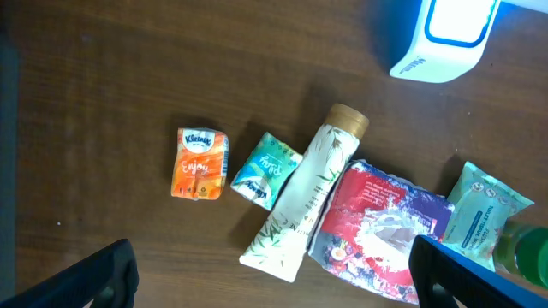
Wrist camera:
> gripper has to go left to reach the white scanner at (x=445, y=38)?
Nope.
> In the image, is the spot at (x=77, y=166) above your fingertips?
Yep.
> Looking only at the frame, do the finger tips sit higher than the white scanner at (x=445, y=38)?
Nope.
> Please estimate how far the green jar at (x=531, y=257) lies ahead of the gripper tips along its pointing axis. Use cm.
Approx. 14.9 centimetres.
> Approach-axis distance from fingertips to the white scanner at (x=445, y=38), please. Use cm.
Approx. 26.1 centimetres.
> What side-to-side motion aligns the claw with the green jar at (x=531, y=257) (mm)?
278 millimetres to the right.
